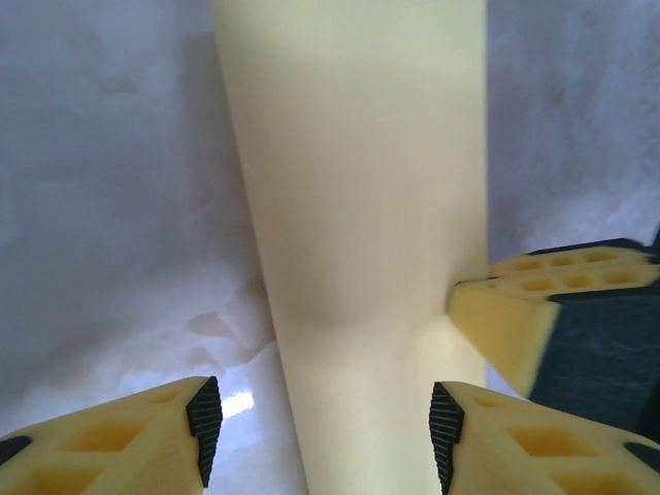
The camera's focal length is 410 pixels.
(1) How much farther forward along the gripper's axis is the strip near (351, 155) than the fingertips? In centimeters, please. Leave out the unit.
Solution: 5.1
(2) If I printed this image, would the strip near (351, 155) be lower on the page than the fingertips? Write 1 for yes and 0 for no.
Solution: 0
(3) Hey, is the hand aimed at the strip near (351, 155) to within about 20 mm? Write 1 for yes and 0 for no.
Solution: 0
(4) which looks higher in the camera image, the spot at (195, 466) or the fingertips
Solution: the fingertips
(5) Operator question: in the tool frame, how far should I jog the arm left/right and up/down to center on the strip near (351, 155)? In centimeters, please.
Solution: 0.7 right; 4.5 up
